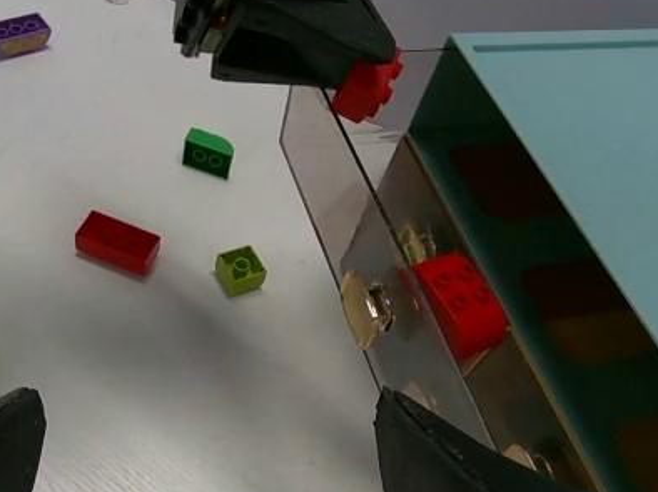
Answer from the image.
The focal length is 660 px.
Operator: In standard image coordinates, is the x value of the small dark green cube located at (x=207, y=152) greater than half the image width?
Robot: No
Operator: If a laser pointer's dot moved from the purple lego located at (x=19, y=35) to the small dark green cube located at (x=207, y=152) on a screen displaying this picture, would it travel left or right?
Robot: Right
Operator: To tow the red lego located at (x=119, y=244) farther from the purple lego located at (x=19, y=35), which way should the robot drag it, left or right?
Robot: Right
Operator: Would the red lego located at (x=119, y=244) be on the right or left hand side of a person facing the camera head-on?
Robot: Right
